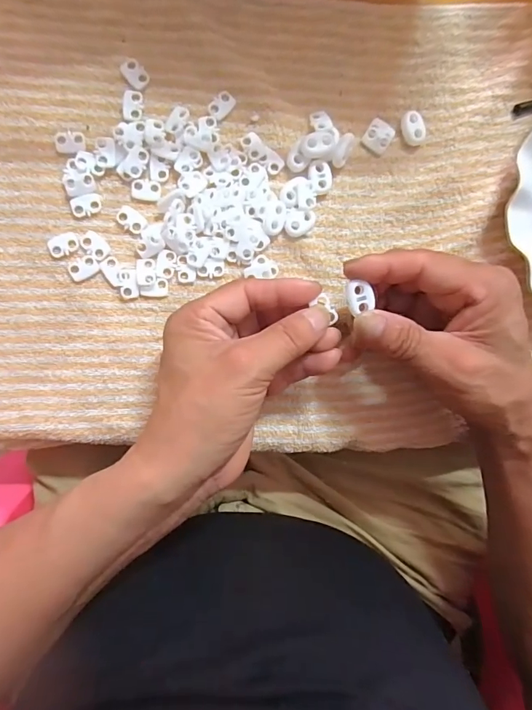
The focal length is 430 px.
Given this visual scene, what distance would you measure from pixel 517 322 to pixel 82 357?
0.255 meters

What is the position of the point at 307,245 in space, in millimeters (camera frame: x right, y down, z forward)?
(27, -75, 297)

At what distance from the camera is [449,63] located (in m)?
0.306

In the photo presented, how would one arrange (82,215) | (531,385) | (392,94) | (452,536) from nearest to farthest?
(531,385), (82,215), (392,94), (452,536)

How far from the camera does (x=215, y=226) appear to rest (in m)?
0.278

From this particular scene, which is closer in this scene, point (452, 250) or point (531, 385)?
point (531, 385)

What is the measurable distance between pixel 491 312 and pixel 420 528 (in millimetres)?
219

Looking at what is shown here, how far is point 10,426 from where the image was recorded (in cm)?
26.5

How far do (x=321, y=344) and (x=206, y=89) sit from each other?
0.181 metres

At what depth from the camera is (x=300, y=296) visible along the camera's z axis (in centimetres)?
24.5

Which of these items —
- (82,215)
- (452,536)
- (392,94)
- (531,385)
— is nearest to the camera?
(531,385)

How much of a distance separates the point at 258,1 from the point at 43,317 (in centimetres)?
24.7

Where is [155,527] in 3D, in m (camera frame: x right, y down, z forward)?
(-0.059, 0.093, 0.226)

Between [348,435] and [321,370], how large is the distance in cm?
7.5

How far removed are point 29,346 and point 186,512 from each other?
0.481 ft

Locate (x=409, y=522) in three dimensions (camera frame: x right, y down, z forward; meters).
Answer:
(0.122, 0.143, 0.378)

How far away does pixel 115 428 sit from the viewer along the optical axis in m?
0.279

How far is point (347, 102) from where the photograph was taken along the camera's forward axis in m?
0.298

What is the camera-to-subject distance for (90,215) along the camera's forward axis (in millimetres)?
268

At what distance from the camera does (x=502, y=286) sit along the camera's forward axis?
0.234 metres

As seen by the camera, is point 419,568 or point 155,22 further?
point 419,568

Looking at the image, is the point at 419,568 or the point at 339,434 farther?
the point at 419,568

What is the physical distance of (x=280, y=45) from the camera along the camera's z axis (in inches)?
11.16
